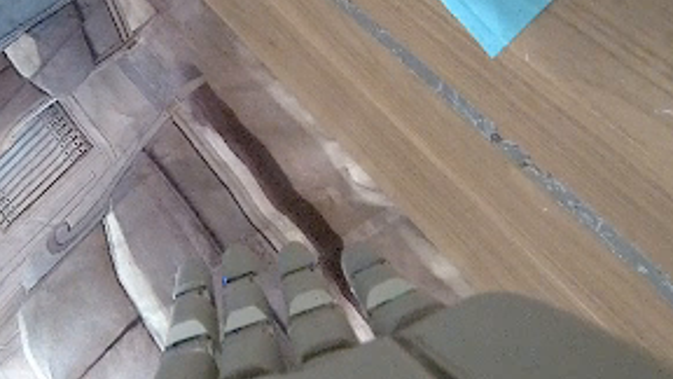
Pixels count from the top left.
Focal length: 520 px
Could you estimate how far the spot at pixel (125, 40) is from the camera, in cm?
I'd estimate 77.3 centimeters.
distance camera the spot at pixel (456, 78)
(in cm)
Looks like 37.2 centimeters.
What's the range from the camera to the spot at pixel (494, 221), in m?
The spot at pixel (494, 221) sits about 0.464 meters away.
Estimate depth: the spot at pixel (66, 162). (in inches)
28.3 inches from the camera.
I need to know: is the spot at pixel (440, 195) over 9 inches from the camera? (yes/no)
Yes.
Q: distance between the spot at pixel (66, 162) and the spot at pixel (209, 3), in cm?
Looks like 29.7 centimeters.
